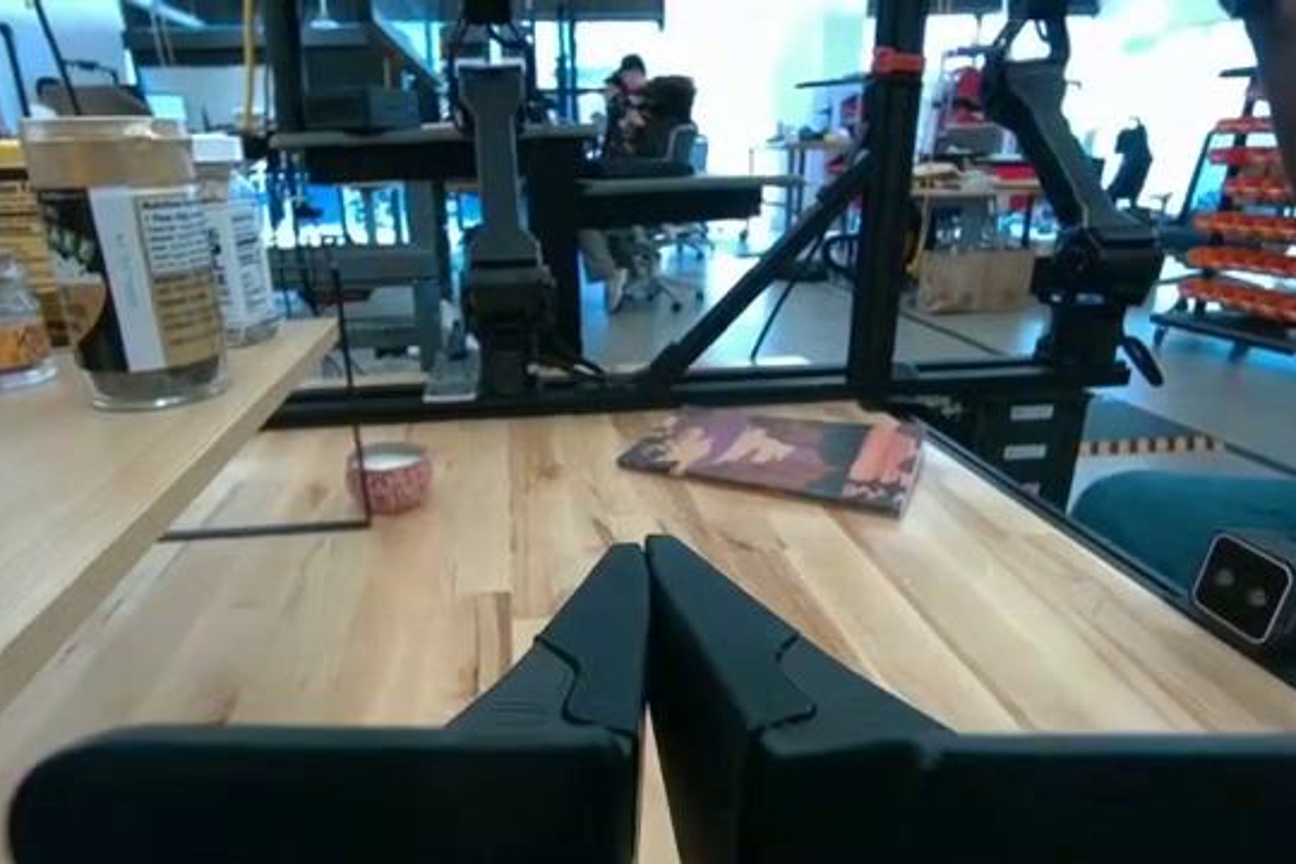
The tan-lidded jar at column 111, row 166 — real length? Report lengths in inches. ~4.6 in
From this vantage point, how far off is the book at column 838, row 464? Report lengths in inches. ~25.5 in
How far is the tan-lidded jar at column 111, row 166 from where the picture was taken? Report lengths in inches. ~12.2 in
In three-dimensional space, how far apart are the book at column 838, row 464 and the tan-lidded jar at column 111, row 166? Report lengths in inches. ~21.3 in
